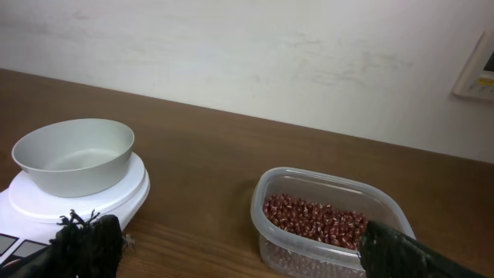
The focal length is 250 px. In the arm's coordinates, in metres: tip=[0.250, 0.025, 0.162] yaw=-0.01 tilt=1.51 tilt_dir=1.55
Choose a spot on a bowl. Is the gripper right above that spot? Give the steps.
Bowl: at (72, 154)
Going straight down, the gripper lands: below the image
Offset right in the image ≈ -0.218 m
Offset up in the image ≈ 0.215 m
Image right, in the arm's axes = (cos(yaw), sin(yaw)) = (cos(-0.01), sin(-0.01)) = (1.000, -0.010)
Image up, in the arm's axes = (-sin(yaw), cos(yaw)) = (0.010, 1.000)
Move = offset right × image right + offset up × image up = -0.218 × (1.000, -0.010) + 0.215 × (0.010, 1.000) = (-0.216, 0.217) m
New position = tip + move = (0.250, 0.025) + (-0.216, 0.217) = (0.034, 0.242) m
Distance to move = √((-0.216)² + 0.217²) = 0.306 m
Lined up (within 0.02 m)? 0.306 ≥ 0.02, so no
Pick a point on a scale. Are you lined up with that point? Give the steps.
Scale: at (32, 208)
Going straight down, the gripper lands: below the image
Offset right in the image ≈ -0.210 m
Offset up in the image ≈ 0.127 m
Image right, in the arm's axes = (cos(yaw), sin(yaw)) = (cos(-0.01), sin(-0.01)) = (1.000, -0.010)
Image up, in the arm's axes = (-sin(yaw), cos(yaw)) = (0.010, 1.000)
Move = offset right × image right + offset up × image up = -0.210 × (1.000, -0.010) + 0.127 × (0.010, 1.000) = (-0.209, 0.129) m
New position = tip + move = (0.250, 0.025) + (-0.209, 0.129) = (0.041, 0.154) m
Distance to move = √((-0.209)² + 0.129²) = 0.246 m
Lined up (within 0.02 m)? 0.246 ≥ 0.02, so no
